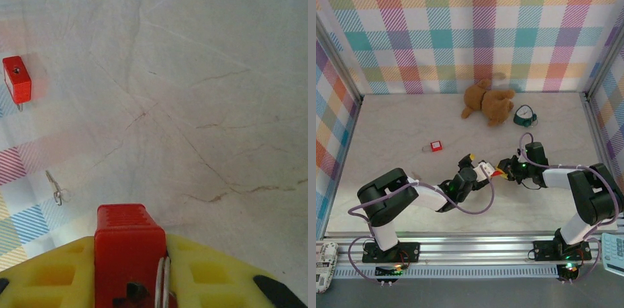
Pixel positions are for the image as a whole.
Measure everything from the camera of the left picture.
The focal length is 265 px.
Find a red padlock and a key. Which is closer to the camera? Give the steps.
Red padlock: pixel (129, 235), depth ~ 7.4 cm
Key: pixel (56, 190), depth ~ 39.6 cm
Comparison: 7.4 < 39.6
Answer: red padlock
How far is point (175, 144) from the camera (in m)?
0.121
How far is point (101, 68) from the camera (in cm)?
15.5
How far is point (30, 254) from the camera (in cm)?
72.3
